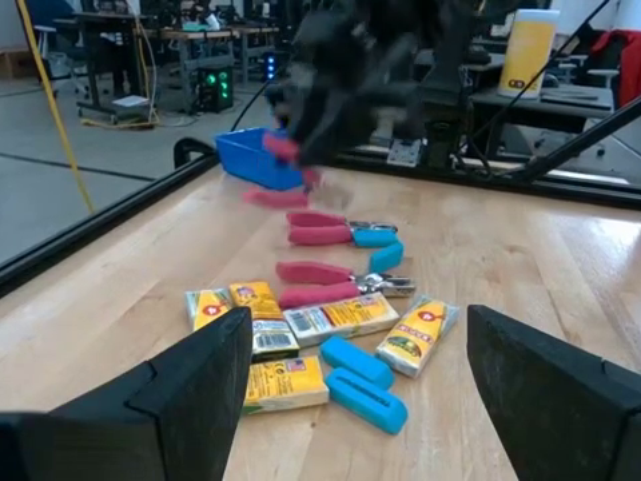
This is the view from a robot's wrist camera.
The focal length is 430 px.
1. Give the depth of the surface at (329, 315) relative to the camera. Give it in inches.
14.0 in.
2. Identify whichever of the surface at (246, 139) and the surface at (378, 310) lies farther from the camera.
The surface at (246, 139).
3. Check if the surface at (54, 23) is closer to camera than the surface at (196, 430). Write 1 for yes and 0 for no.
0
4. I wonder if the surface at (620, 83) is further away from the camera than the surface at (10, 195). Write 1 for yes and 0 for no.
1
